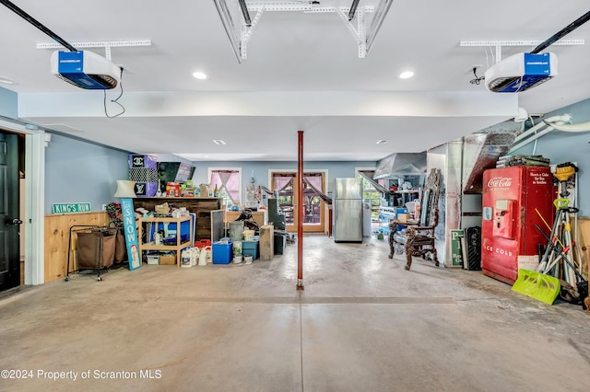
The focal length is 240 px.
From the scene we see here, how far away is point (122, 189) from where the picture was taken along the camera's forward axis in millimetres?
4773

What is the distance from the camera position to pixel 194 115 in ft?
10.0

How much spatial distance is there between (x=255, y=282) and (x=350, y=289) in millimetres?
1405

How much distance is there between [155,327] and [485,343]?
3.15m

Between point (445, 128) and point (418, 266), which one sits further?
point (418, 266)

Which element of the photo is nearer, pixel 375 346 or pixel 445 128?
pixel 375 346

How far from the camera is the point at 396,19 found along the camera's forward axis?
179cm

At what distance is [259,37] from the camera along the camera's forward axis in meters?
1.99

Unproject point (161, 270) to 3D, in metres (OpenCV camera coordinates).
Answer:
(-2.36, 1.33, 4.25)

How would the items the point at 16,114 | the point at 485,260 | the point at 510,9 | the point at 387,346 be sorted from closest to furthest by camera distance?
1. the point at 510,9
2. the point at 387,346
3. the point at 16,114
4. the point at 485,260

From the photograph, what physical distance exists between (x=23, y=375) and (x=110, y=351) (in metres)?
0.52

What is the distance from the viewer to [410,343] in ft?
7.16

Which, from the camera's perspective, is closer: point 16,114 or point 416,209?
point 16,114

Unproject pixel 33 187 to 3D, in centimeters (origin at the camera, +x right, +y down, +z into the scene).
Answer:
(-377, -13, 347)

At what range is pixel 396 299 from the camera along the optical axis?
10.1 feet

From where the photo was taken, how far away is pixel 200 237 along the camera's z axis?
553 cm

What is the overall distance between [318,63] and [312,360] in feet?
8.82

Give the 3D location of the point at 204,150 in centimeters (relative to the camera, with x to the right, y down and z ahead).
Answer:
(-203, -102, 539)

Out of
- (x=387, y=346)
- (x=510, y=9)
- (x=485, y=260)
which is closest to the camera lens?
(x=510, y=9)

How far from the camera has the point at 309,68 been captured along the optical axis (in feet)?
8.13

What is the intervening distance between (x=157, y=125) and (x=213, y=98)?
1054mm

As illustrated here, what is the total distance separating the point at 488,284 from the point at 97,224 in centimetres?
671

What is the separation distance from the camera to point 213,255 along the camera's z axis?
4684mm
